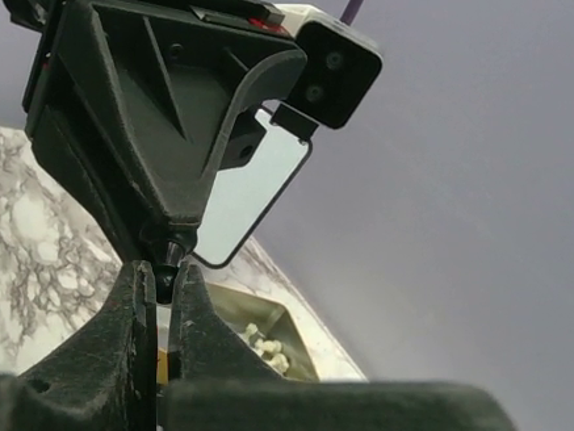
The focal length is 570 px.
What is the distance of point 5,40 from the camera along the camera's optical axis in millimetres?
696

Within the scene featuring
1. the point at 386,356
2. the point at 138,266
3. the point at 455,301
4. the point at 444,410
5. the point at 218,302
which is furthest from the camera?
the point at 386,356

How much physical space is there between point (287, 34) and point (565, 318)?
0.501m

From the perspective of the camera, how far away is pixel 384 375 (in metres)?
0.738

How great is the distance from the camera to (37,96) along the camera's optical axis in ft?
0.610

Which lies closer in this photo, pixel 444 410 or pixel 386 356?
pixel 444 410

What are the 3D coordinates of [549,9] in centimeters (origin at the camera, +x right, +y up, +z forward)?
(27.3, 21.8, 65.1)

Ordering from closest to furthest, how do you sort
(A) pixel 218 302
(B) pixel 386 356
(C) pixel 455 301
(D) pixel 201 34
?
(D) pixel 201 34 < (A) pixel 218 302 < (C) pixel 455 301 < (B) pixel 386 356

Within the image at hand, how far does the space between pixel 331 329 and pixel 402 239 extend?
0.157m

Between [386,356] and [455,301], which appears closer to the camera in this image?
[455,301]

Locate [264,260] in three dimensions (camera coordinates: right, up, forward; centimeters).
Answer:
(-3.6, -6.6, 83.9)

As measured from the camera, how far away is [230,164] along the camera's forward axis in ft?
0.817

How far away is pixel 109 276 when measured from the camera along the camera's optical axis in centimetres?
60.0

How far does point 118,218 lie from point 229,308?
0.495 m

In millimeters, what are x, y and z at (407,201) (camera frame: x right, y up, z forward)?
(144, 17, 737)

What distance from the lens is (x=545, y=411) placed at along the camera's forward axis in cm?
62.5

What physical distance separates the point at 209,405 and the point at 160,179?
12.2 cm

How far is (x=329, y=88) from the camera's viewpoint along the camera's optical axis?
0.266 meters

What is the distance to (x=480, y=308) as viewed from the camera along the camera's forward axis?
67.4 centimetres

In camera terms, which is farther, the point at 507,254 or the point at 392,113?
the point at 392,113

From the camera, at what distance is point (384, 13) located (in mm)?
776

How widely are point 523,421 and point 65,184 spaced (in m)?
0.594

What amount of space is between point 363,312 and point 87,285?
0.363 m
